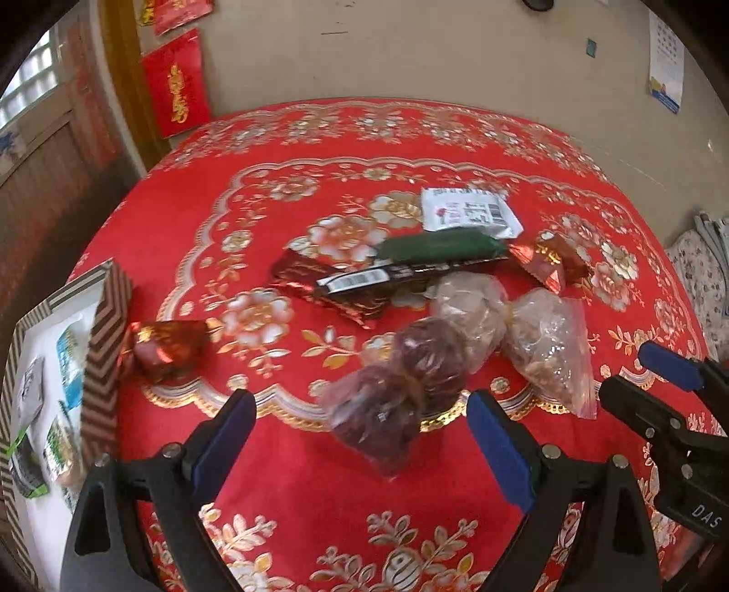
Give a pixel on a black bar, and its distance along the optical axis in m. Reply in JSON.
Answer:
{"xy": [401, 273], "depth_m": 0.158}

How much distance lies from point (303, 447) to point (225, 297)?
0.378 ft

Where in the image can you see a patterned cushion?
[701,273]

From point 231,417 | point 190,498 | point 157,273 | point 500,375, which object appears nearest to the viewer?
point 190,498

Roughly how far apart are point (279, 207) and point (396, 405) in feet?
0.667

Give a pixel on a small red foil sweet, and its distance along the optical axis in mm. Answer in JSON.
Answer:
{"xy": [168, 346], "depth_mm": 131}

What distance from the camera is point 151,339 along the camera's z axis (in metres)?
0.129

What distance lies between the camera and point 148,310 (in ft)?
0.578

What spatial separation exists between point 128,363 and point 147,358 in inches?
0.64

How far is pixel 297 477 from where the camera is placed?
4.75 inches

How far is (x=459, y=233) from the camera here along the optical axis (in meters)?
0.185

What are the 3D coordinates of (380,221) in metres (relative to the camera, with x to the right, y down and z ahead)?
(0.016, -0.075, 0.219)

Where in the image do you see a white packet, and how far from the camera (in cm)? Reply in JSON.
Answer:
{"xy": [469, 211], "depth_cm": 20.1}

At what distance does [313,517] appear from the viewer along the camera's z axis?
0.359 feet

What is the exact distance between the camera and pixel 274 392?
14.5 cm

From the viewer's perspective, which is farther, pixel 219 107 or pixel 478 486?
pixel 219 107

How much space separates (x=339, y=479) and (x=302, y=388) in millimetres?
53

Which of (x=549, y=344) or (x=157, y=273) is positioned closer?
(x=549, y=344)

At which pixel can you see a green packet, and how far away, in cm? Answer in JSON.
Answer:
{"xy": [442, 243], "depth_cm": 17.4}

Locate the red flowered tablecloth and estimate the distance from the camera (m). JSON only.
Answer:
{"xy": [346, 501], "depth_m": 0.115}

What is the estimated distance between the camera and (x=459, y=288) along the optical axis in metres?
0.147

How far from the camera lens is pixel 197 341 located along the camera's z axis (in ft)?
0.495

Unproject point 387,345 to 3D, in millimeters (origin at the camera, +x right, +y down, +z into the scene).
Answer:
(15, 19, 160)
